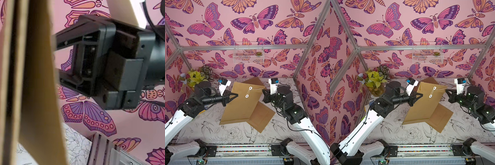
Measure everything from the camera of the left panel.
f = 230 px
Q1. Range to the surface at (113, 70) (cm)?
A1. Approximately 23.5 cm

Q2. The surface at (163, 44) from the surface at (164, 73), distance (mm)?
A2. Approximately 26 mm

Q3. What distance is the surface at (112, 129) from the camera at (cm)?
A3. Approximately 82.2 cm

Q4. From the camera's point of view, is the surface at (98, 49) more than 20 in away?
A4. No

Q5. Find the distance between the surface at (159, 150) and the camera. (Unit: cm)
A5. Approximately 82.4 cm

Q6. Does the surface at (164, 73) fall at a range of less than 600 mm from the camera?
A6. Yes

